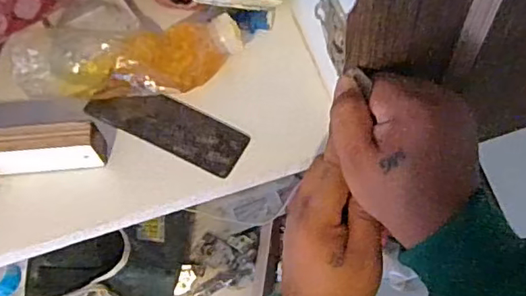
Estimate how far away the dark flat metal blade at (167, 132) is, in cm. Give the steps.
Edges: (94, 99), (236, 165)
Real size ≈ 12.5 cm
Size in the image = √((236 − 94)² + (165 − 99)²) = 157 px
Focal length ≈ 540 px
Distance = focal length × real size / size in the image = 540 × 12.5 / 157 = 43.0 cm
